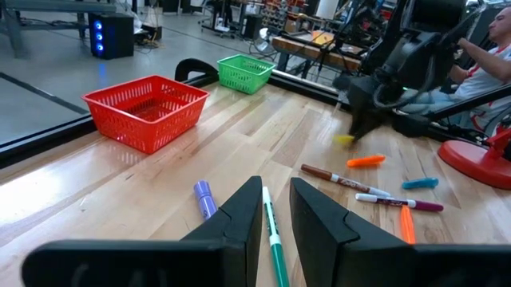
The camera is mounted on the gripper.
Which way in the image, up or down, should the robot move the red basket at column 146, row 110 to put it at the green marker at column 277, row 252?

down

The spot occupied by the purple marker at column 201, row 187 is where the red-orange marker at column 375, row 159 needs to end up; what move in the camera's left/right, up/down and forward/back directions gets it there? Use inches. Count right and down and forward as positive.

(-10.9, +0.9, -6.6)

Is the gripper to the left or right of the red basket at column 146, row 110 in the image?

right

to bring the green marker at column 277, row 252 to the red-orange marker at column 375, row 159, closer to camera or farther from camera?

farther

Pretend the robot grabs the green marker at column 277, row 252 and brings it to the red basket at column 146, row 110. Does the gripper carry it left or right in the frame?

left

